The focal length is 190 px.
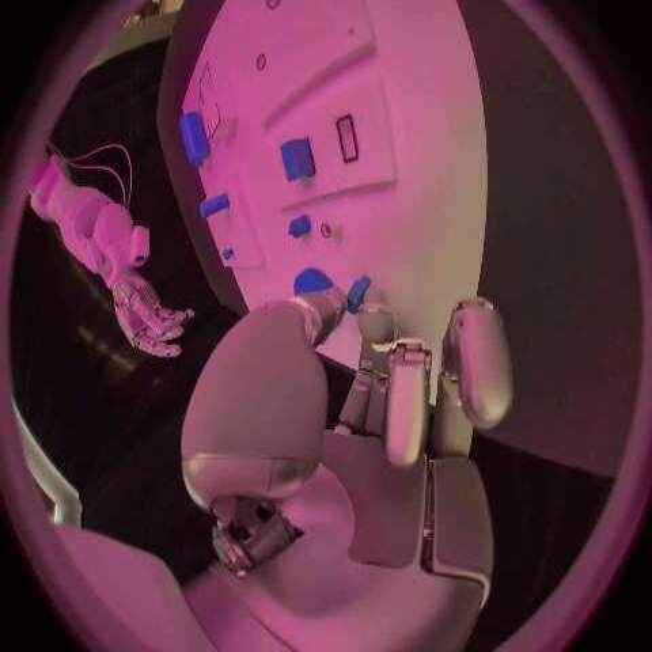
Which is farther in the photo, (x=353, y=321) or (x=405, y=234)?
(x=353, y=321)

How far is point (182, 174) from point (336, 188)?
464mm

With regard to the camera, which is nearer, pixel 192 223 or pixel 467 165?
pixel 467 165

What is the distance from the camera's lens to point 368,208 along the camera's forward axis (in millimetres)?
117

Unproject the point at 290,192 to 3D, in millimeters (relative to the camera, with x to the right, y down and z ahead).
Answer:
(-34, -93, 141)

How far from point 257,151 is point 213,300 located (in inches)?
20.91

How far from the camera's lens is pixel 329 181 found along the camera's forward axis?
0.375 feet

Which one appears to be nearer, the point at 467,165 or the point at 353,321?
the point at 467,165

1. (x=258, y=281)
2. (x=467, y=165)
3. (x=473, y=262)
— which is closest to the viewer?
(x=467, y=165)

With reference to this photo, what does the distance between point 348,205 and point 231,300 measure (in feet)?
1.318

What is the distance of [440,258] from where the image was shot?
0.338ft

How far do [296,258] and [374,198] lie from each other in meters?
0.102

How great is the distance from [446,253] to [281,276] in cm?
18.2

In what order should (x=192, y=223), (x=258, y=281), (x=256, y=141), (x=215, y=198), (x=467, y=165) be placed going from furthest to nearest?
(x=192, y=223) → (x=258, y=281) → (x=215, y=198) → (x=256, y=141) → (x=467, y=165)

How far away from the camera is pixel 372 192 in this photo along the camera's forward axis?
0.109 m

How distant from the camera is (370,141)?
0.280 ft

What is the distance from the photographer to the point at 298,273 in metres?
0.200

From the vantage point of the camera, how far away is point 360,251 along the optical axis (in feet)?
0.455

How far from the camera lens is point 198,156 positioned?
17.6 cm

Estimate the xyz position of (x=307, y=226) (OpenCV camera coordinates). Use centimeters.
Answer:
(-1.9, -7.1, 15.2)

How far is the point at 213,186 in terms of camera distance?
0.224 m

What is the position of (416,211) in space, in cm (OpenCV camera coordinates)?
(5.4, -5.8, 9.8)
